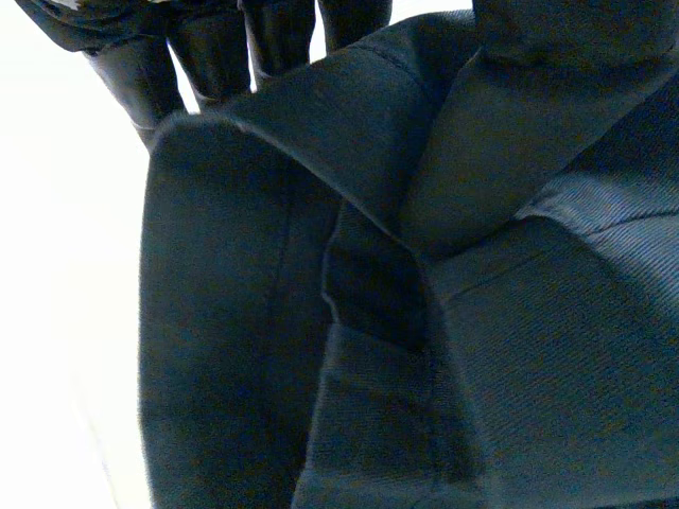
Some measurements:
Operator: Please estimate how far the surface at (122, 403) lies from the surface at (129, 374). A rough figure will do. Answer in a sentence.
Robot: The direct distance between the surface at (122, 403) and the surface at (129, 374) works out to 0.05 m.
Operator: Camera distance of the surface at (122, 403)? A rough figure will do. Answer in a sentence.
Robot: The range from the camera to the surface at (122, 403) is 0.65 m.
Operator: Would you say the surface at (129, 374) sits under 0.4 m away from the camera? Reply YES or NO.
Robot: NO
